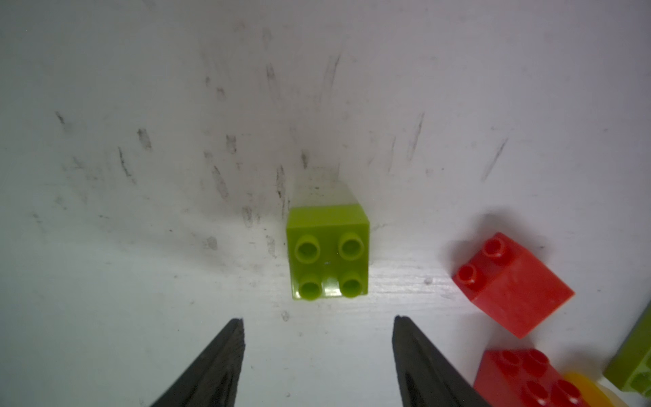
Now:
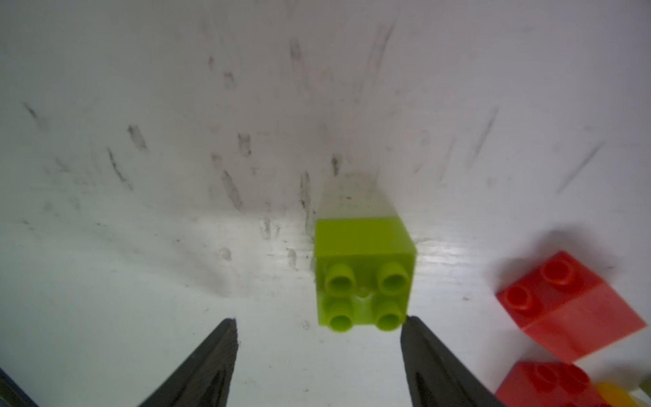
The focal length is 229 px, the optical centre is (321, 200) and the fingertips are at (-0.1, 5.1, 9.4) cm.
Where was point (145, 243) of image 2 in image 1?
[142, 233]
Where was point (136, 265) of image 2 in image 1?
[131, 255]
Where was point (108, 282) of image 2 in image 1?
[103, 273]
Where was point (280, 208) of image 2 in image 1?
[260, 198]
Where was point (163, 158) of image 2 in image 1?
[164, 156]
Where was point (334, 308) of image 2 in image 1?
[304, 277]
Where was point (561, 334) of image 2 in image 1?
[505, 305]
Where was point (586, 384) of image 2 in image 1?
[546, 365]
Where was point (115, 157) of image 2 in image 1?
[124, 155]
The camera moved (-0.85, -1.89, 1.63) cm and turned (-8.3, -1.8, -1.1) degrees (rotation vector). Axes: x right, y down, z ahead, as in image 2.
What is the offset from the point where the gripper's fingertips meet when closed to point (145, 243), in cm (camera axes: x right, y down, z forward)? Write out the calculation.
Match in image 1: (142, 233)
Lens distortion: small
Corrected for the turn = (142, 233) rotated by (8.3, 1.8, 1.1) degrees = (155, 196)
Shift in y = 196 − 243 = -47 px
Pixels from centre = 196 − 200 = -4 px
Depth = (focal length × move down − pixels from centre × move ahead) / shift = (229 × (-1.89) − (-4) × 1.63) / (-47) = (-432.81 − (-6.52)) / (-47) = -426.29 / (-47) = 9.1 cm
Right of the camera = (x − centre x) × depth / focal length = (145 − 321) × 9.1 / 229 = -7.0 cm
Down from the camera = (y − centre y) × depth / focal length = (243 − 200) × 9.1 / 229 = 1.7 cm
From the fingertips = (right, down, depth) − fingertips = (-7.0, 1.7, 9.1) − (-0.1, 5.1, 9.4) = (-6.9, -3.4, -0.3) cm
Between the fingers? no
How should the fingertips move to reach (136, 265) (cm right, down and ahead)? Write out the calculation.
Match in image 1: (131, 255)
Lens distortion: small
Corrected for the turn = (131, 255) rotated by (8.3, 1.8, 1.1) degrees = (146, 217)
Shift in y = 217 − 265 = -48 px
Pixels from centre = 217 − 200 = 17 px
Depth = (focal length × move down − pixels from centre × move ahead) / shift = (229 × (-1.89) − 17 × 1.63) / (-48) = (-432.81 − 27.71) / (-48) = -460.52 / (-48) = 9.6 cm
Right of the camera = (x − centre x) × depth / focal length = (136 − 321) × 9.6 / 229 = -7.8 cm
Down from the camera = (y − centre y) × depth / focal length = (265 − 200) × 9.6 / 229 = 2.7 cm
From the fingertips = (right, down, depth) − fingertips = (-7.8, 2.7, 9.6) − (-0.1, 5.1, 9.4) = (-7.7, -2.4, 0.2) cm
Between the fingers? no
